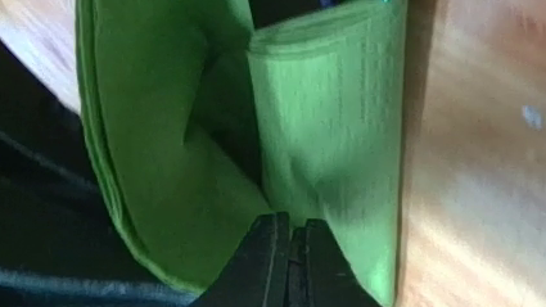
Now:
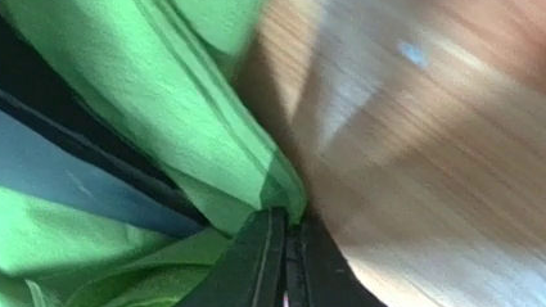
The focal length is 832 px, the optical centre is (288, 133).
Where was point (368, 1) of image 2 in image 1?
[474, 66]
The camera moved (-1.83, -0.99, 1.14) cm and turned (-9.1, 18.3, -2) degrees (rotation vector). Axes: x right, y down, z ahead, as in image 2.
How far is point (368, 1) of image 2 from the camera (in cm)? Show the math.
Match in image 1: (474, 66)
Lens distortion: small
Without the rotation = (474, 66) rotated by (9.1, -18.3, 2) degrees = (210, -66)
Disparity in x = 210 - 368 = -158 px
Pixels from centre = 210 - 288 = -78 px
Depth = (focal length · move right - pixels from centre · move ahead) / disparity = (832 · (-1.83) - (-78) · 1.14) / (-158) = (-1522.56 - (-88.92)) / (-158) = -1433.64 / (-158) = 9.1 cm
